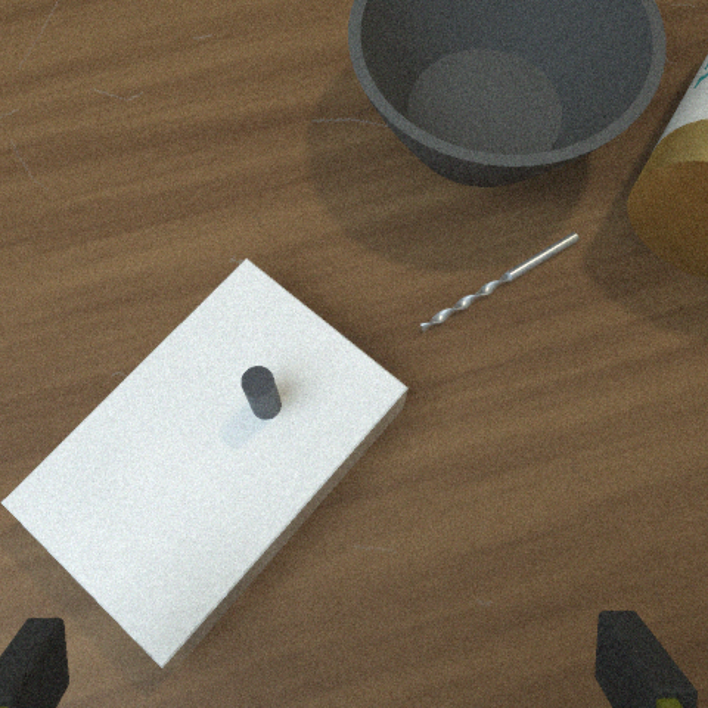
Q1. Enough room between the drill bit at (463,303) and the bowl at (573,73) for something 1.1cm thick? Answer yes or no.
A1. Yes.

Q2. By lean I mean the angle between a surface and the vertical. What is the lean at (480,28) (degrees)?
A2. 28°.

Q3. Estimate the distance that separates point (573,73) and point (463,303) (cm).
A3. 8.3cm.

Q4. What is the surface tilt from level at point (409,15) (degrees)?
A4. 64°.

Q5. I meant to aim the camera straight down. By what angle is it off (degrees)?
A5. 20°.

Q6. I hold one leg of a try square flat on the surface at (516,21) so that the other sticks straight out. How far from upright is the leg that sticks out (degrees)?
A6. 63°.

